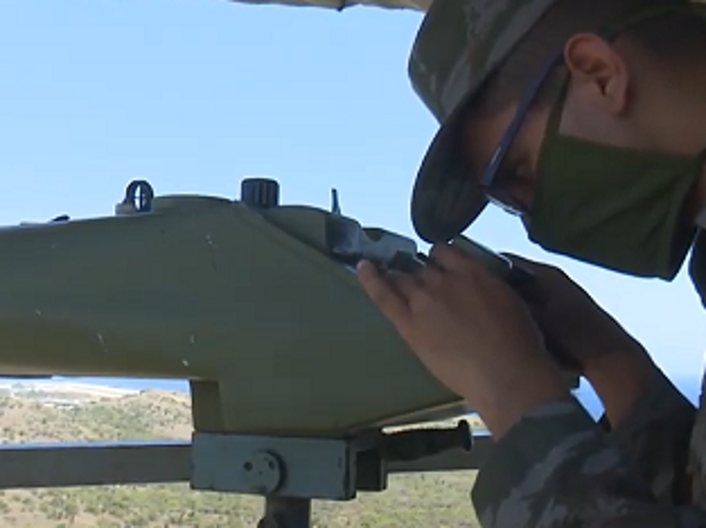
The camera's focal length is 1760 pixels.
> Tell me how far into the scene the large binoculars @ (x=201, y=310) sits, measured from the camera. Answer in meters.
1.48 metres or so.
